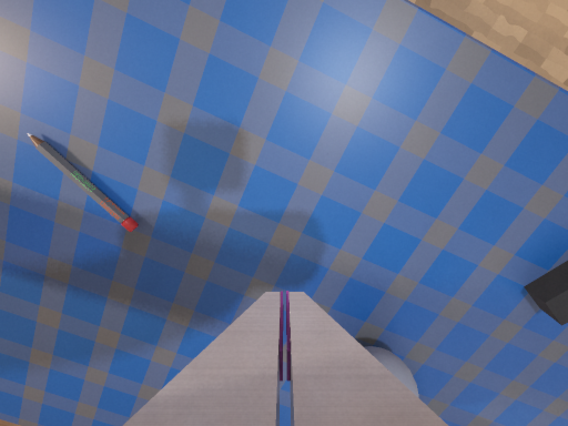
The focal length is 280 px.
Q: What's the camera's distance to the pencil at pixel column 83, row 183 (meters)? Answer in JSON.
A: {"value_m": 0.209}
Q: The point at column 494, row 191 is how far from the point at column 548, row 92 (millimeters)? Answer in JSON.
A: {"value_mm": 72}
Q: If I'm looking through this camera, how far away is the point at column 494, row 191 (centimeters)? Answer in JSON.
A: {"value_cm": 21.4}
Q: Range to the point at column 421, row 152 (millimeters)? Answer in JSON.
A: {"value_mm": 205}
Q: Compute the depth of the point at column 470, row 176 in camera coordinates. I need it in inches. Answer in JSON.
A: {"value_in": 8.3}
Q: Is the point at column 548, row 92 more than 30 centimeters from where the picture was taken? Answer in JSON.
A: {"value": false}
